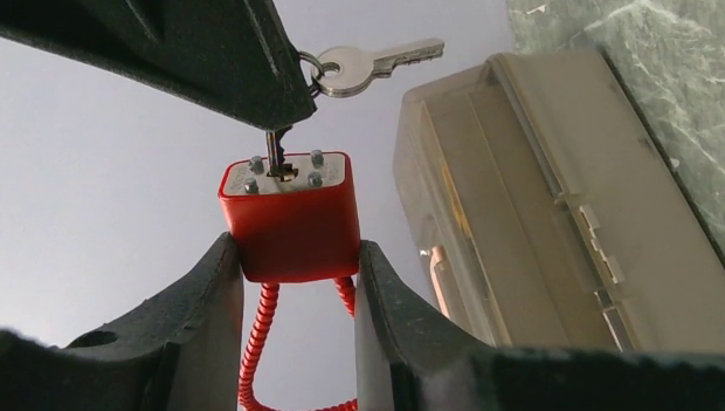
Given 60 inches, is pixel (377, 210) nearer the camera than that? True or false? true
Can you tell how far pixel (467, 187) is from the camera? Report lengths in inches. Approximately 18.8 inches.
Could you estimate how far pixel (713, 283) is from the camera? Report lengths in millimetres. 433 millimetres.
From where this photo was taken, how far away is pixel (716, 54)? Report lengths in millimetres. It's 397 millimetres away.
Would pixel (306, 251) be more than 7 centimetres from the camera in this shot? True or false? true
